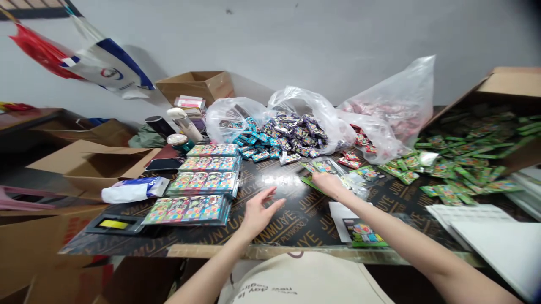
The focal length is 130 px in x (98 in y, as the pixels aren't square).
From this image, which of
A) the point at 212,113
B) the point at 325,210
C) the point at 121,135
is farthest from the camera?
the point at 121,135

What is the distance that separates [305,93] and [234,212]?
691 mm

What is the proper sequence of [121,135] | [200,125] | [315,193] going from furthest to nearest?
1. [121,135]
2. [200,125]
3. [315,193]

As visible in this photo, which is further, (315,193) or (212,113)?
(212,113)

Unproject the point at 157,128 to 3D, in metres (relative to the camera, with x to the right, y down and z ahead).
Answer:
(-0.518, -0.137, 0.593)

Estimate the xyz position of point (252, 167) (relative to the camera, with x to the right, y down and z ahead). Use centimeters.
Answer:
(-9.4, 10.1, 59.6)

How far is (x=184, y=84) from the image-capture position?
26.46 inches

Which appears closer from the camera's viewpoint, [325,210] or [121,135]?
[325,210]

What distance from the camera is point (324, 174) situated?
41.5 centimetres

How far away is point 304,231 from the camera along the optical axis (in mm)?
393

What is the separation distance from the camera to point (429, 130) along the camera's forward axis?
0.633 meters

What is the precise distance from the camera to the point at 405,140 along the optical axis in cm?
60.9

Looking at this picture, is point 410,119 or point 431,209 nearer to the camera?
point 431,209

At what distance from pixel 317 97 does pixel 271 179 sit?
51.4cm

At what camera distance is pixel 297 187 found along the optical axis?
51.3 centimetres

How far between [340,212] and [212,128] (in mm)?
648

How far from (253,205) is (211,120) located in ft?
1.583

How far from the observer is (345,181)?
533 mm

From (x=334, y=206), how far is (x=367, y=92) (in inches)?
29.77

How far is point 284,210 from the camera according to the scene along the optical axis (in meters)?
0.443

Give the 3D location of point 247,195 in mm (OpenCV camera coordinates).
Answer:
(-95, 216, 484)

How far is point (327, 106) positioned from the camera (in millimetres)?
579

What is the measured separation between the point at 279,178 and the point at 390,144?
48.0 cm
